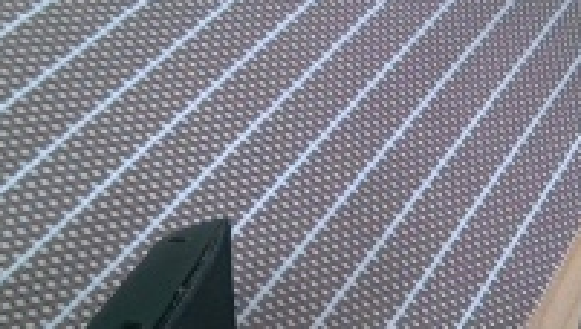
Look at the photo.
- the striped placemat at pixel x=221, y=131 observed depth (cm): 14.2
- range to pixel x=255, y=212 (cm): 13.5
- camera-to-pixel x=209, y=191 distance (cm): 13.5
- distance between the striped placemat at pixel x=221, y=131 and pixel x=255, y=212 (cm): 2.0
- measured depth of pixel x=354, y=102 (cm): 15.2
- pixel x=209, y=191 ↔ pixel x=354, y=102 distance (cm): 4.2
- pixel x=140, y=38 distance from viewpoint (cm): 14.7
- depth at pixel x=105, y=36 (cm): 14.5
